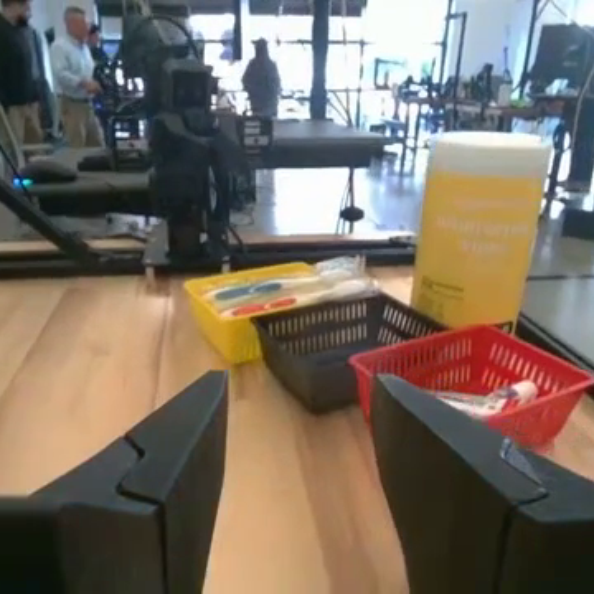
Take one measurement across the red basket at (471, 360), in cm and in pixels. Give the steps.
Physical size ~ 16.5 cm
Edge pixels: (350, 361), (578, 397)
Size in pixels = sqrt((578 - 350)**2 + (397 - 361)**2) = 231 px
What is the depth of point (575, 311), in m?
2.57
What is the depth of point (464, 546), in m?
0.07
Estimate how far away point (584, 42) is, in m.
3.58
